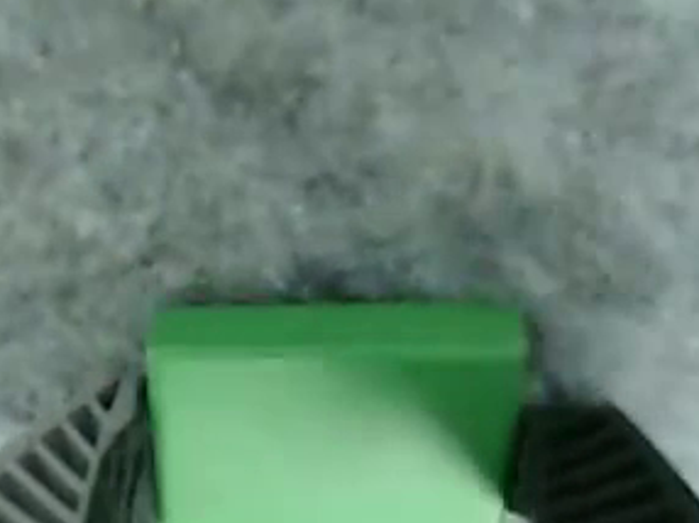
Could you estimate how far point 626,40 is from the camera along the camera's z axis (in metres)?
0.105

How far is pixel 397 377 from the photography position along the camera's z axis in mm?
109

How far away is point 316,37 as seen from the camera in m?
0.100

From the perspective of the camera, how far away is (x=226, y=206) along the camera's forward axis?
107 millimetres

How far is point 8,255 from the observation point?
10.6cm

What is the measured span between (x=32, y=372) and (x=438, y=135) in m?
0.048

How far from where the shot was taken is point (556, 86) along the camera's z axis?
0.106 m

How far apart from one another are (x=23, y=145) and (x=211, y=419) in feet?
0.106

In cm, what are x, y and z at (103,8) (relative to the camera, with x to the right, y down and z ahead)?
(-2.2, -2.2, 9.6)

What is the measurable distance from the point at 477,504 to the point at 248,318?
3.3 centimetres

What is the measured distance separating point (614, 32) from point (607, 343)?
0.035 metres

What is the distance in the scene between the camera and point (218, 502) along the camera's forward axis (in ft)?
0.377

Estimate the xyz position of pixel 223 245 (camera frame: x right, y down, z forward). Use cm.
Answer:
(-1.2, -0.2, 10.9)

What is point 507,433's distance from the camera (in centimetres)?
11.4

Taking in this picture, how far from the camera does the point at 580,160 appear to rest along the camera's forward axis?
110 millimetres

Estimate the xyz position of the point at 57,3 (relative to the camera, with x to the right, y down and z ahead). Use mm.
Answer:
(-25, -23, 95)

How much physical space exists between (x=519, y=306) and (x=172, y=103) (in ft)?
0.140

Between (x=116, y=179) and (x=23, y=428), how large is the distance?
31 millimetres
